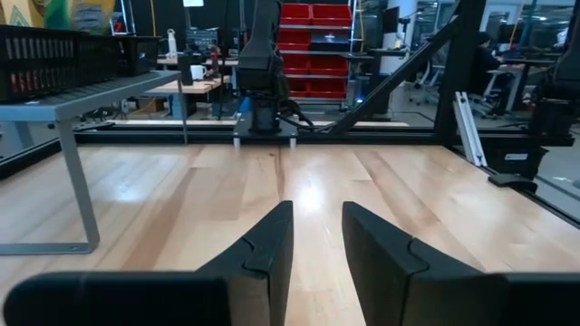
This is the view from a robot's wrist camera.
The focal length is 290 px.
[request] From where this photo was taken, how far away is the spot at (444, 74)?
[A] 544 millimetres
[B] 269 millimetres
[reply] A
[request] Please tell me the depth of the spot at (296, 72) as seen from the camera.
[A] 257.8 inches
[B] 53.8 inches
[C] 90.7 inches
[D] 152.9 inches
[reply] D
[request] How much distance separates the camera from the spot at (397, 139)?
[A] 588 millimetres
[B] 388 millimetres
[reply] A
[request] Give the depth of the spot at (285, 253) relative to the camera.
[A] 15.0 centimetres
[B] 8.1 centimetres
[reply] B
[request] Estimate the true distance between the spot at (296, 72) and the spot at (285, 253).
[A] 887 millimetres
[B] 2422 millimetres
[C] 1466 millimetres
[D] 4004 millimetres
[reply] D
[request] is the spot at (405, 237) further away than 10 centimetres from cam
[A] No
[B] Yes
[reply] A
